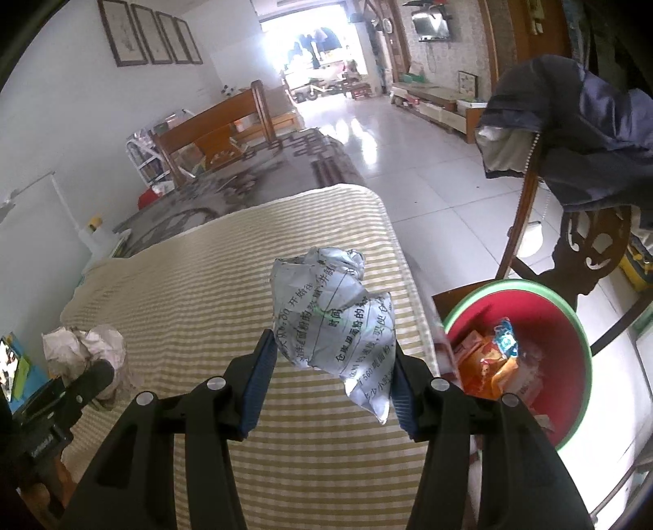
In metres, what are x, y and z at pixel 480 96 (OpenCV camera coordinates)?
(1.527, -1.787, 1.656)

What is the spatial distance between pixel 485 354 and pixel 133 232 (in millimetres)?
889

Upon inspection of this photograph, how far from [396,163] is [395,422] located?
208.1cm

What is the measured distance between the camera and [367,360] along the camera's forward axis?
9.5 centimetres

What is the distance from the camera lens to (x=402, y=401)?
8.0cm

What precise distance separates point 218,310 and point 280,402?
0.467 feet

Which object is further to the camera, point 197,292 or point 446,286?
point 446,286

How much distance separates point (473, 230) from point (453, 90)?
2127mm

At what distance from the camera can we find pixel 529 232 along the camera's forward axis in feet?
1.541

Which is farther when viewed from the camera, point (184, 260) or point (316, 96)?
point (316, 96)

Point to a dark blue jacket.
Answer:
(587, 135)

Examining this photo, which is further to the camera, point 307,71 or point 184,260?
point 307,71

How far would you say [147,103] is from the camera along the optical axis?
995 mm

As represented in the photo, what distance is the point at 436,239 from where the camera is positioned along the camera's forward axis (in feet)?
4.127

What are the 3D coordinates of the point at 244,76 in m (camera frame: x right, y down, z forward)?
(-1.137, -2.737, 2.499)

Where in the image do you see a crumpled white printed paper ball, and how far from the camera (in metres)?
(332, 322), 0.096 metres

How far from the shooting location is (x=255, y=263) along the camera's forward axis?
0.315 meters

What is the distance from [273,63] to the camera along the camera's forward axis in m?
2.505

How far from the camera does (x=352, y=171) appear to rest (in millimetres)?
428
